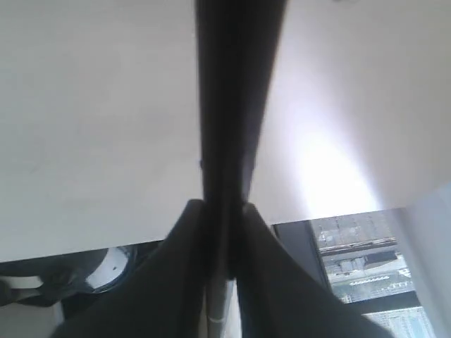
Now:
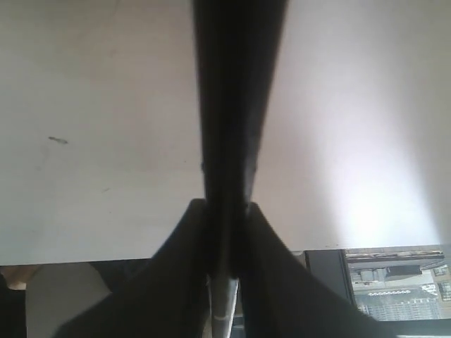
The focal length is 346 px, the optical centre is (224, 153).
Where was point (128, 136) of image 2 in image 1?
[46, 112]
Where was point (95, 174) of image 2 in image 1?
[25, 154]
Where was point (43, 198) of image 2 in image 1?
out of view
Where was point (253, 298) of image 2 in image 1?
on the gripper
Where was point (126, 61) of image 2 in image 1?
[23, 39]
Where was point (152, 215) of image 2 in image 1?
[94, 197]
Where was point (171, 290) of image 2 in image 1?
on the gripper
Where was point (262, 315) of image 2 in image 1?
on the gripper
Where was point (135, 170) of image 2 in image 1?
[63, 147]
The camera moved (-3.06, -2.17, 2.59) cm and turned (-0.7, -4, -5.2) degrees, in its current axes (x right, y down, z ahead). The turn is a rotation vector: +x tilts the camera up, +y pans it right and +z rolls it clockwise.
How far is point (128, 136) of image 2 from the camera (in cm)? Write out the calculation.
In image 1: (46, 112)
Lens distortion: small
Corrected for the turn = (46, 112) rotated by (0.7, 4, 5.2) degrees = (80, 95)
Disparity in x = 80 − 128 = -48 px
Pixels from centre = 80 − 224 = -144 px
Depth = (focal length × move right − pixels from centre × move ahead) ÷ disparity = (346 × (-3.06) − (-144) × 2.59) ÷ (-48) = (-1058.76 − (-372.96)) ÷ (-48) = -685.8 ÷ (-48) = 14.3 cm
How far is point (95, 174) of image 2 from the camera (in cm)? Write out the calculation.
In image 1: (25, 154)
Lens distortion: small
Corrected for the turn = (25, 154) rotated by (0.7, 4, 5.2) degrees = (57, 133)
Disparity in y = 133 − 174 = -41 px
Pixels from centre = 133 − 153 = -20 px
Depth = (focal length × move down − pixels from centre × move ahead) ÷ disparity = (346 × (-2.17) − (-20) × 2.59) ÷ (-41) = (-750.82 − (-51.8)) ÷ (-41) = -699.02 ÷ (-41) = 17.0 cm
